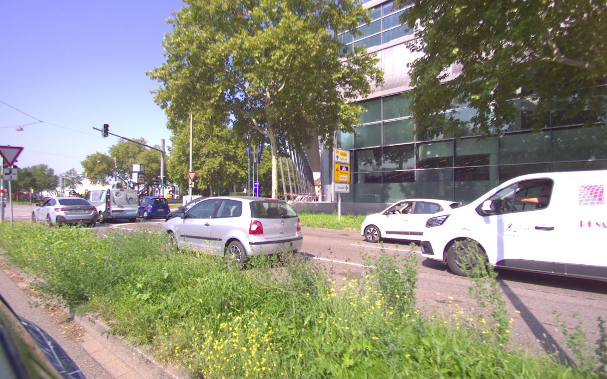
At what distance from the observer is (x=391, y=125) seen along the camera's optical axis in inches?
1185

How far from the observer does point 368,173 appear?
84.5 feet

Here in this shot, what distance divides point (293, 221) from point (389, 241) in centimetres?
630

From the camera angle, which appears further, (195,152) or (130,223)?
(195,152)

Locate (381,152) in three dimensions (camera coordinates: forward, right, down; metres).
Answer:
(24.82, 6.51, -2.75)

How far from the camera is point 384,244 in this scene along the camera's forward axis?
1084cm

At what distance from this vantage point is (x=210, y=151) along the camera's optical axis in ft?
156

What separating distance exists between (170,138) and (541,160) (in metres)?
49.3

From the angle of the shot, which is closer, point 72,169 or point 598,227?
point 598,227

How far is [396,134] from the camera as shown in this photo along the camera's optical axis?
1167 inches

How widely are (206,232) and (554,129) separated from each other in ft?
68.0

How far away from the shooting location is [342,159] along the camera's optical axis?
1691cm

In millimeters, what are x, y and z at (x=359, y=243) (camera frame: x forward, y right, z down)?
(11257, 2154, 1906)

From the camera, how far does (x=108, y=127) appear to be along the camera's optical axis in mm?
20489

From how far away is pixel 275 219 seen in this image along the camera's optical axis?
6150 millimetres

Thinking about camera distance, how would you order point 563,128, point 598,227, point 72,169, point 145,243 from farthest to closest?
point 72,169 → point 563,128 → point 145,243 → point 598,227

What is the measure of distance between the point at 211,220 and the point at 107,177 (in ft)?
285

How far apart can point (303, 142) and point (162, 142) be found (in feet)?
40.9

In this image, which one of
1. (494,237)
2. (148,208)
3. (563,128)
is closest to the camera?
(494,237)

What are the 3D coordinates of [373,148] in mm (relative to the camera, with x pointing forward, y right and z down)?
(25379, 6025, -3095)

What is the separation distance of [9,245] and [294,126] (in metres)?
18.1

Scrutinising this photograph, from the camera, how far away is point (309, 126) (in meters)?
23.3

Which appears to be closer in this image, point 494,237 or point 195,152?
point 494,237
